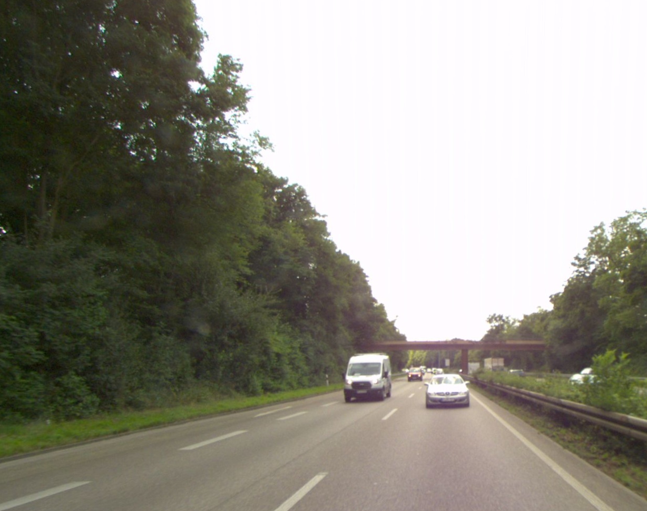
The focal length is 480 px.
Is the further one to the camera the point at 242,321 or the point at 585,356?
the point at 585,356

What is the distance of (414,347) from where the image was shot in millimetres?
76459

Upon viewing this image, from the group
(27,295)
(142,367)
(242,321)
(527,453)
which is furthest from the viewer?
(242,321)

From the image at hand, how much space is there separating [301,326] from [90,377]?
94.2ft

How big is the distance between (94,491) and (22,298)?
9.52 metres

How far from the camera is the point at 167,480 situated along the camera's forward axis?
8078mm

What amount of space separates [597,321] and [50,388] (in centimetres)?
6062

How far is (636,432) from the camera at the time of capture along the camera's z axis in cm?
547

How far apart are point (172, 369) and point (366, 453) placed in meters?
15.9

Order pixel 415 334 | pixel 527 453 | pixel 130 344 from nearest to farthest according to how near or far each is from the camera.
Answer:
pixel 527 453 → pixel 130 344 → pixel 415 334

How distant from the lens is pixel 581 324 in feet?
183

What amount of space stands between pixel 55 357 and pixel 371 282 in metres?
62.0

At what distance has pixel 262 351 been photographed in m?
32.2

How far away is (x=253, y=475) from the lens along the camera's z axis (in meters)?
7.92

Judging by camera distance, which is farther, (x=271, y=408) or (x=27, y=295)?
(x=271, y=408)

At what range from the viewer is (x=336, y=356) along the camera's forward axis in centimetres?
5461

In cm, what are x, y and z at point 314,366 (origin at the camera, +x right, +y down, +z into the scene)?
(-60, 963, 4268)

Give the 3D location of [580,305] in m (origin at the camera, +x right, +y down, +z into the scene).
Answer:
(32.56, 5.41, 55.85)

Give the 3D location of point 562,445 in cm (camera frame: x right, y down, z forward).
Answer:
(477, 369, 835)

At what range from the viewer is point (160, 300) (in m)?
26.1

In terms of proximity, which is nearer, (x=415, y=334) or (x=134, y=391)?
(x=134, y=391)

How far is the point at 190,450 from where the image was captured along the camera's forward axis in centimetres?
1106

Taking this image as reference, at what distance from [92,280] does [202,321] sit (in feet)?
29.1
